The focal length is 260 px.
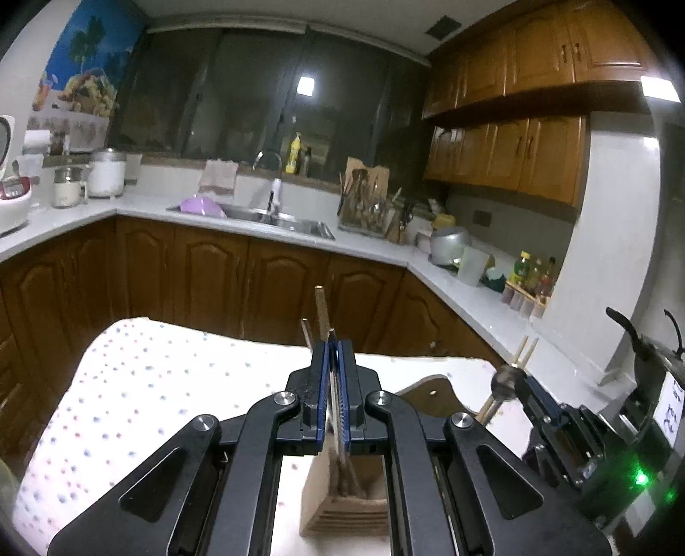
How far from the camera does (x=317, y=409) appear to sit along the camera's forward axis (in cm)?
7.8

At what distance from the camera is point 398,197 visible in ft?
4.86

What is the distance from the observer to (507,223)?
121.7 cm

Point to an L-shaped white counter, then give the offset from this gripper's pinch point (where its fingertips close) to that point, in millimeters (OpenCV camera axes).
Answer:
[385,252], offset (274, -171, 1137)

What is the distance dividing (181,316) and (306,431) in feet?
4.32

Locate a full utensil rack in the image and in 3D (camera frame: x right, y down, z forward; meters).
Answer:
(368, 210), at (0.223, -0.406, 1.474)

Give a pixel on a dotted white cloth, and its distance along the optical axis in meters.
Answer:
(150,385), 0.282 meters

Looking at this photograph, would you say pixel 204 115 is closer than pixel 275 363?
No

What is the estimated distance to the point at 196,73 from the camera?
4.229 ft

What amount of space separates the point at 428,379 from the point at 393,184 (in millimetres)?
1779

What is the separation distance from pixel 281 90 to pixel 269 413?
1.96 m

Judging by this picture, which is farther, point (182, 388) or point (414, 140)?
point (414, 140)

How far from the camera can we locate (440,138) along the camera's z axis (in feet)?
4.90

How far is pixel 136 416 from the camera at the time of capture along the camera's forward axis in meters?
0.23

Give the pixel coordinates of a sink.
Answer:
(274,218)

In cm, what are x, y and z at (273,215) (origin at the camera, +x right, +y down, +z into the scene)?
(-32.2, -37.0, 145.1)

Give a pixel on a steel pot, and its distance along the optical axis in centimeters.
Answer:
[450, 244], 118.5 centimeters

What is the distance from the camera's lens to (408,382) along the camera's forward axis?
436 mm

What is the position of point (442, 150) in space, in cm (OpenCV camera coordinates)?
(73.1, -84.9, 146.4)

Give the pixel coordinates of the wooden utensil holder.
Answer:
(343,509)

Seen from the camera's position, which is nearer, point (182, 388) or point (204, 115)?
point (182, 388)

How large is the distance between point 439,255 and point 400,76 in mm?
1423

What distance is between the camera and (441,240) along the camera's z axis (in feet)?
4.00
